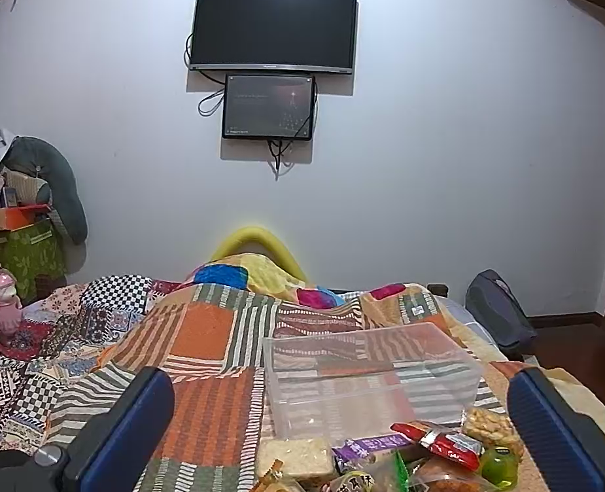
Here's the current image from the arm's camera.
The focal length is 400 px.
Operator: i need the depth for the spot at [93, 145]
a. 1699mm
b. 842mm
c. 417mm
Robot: a. 1699mm
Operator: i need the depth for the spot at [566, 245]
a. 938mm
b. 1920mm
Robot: b. 1920mm
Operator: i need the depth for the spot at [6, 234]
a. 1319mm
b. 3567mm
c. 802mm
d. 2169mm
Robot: a. 1319mm
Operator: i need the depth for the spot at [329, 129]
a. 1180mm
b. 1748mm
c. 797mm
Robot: b. 1748mm
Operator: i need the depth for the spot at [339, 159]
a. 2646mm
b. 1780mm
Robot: b. 1780mm
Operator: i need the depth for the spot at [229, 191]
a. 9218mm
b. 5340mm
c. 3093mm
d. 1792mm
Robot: d. 1792mm
